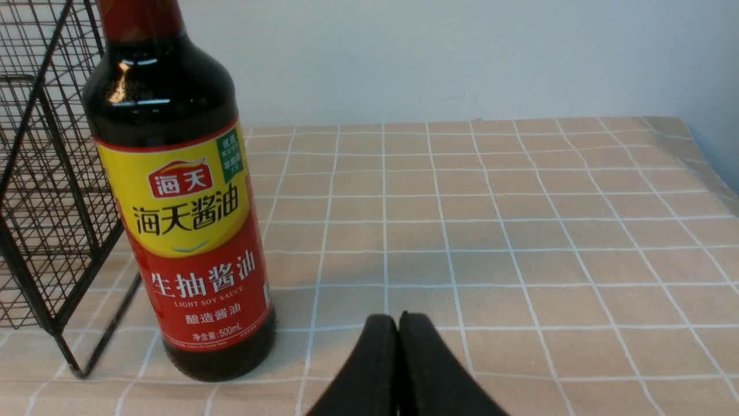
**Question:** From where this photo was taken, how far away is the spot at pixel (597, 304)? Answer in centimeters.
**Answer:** Looks like 35.2cm.

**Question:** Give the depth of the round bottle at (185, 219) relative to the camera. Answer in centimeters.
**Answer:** I'd say 23.0cm.

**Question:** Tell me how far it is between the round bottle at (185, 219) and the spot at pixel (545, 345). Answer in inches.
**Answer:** I get 8.8in.

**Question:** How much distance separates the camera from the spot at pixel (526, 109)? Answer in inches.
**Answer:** I'd estimate 23.9in.

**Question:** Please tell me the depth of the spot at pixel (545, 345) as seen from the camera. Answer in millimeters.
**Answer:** Looks like 324mm.

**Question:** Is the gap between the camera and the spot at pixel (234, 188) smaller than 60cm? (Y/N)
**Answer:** Y

